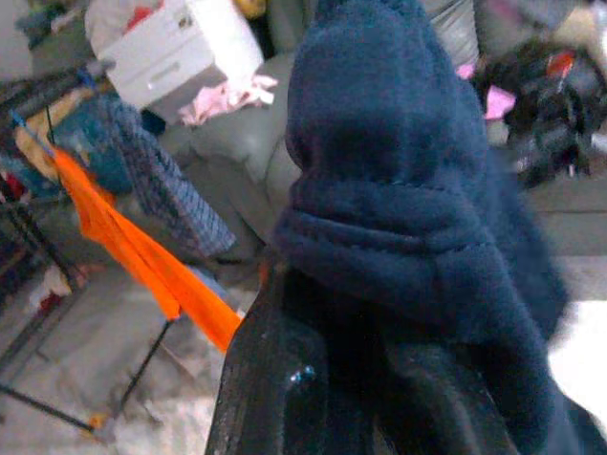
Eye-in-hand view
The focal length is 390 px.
(1) Does pixel column 400, row 227 sit beyond the 10 cm mark from the camera? Return JSON.
Solution: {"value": false}
(2) What is the distance between the camera and pixel column 605, row 270 (cm)? Return JSON.
Solution: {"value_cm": 91.4}
(3) what depth is pixel column 396, row 297 at
I need it in cm. Return JSON.
Solution: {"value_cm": 5.8}
